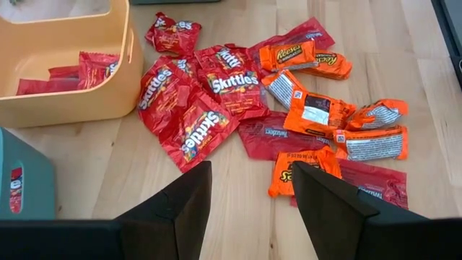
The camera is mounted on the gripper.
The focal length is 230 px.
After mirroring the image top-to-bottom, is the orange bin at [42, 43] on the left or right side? left
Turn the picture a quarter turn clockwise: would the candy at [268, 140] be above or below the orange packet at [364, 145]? above
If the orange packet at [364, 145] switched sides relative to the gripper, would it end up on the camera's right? no
